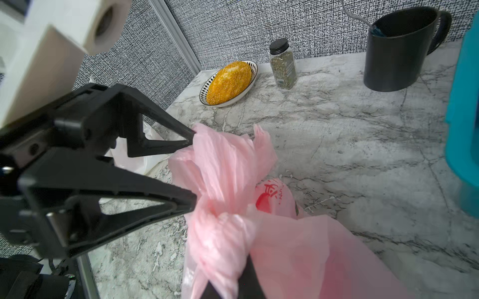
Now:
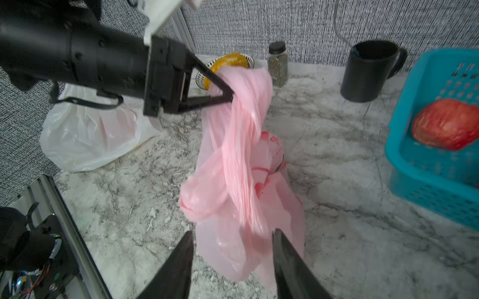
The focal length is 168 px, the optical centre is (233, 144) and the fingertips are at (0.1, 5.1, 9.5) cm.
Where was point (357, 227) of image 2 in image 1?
[417, 269]
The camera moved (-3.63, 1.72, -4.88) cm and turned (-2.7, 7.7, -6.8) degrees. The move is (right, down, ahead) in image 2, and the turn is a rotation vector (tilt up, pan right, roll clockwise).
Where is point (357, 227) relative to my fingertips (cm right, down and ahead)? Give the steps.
Same point in image 1: (417, 269)
Lens distortion: small
Without the rotation = (417, 269) rotated by (2.7, -7.7, 6.8) degrees = (356, 260)
Parallax in y = 260 - 227 = 33 px
Pixels from centre = 260 - 144 = 116 px
Depth = (focal length * move down - pixels from centre * move ahead) / parallax = (168 * 1.72 - 116 * (-4.88)) / 33 = (288.96 - (-566.08)) / 33 = 855.04 / 33 = 25.9 cm
Right of the camera: about 19.3 cm
Down from the camera: about 12.0 cm
From the fingertips = (right, down, depth) - fingertips = (19.3, 12.0, 25.9) - (0.1, 5.1, 9.5) = (19.2, 6.9, 16.4) cm
Would the fingertips close on that exact spot? no
